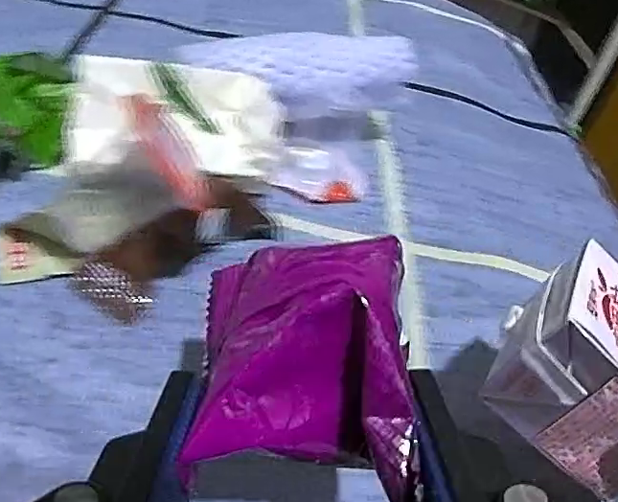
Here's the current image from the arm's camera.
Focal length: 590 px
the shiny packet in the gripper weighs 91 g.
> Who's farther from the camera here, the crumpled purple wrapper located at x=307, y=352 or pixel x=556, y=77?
Pixel x=556, y=77
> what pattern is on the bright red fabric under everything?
the fabric is blue, with pale stripes
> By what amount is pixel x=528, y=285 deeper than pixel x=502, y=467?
About 168 mm
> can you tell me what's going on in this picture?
a gripper is holding a crumpled purple packet over a striped blue cloth, with a carton on the right and a blurry pile of wrappers and packaging on the left.
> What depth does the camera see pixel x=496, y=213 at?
About 287 mm
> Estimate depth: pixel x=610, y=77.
About 1151 mm
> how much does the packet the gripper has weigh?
the packet weighs 91 g.
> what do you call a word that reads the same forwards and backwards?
it's called a palindrome.
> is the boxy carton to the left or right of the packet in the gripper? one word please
right
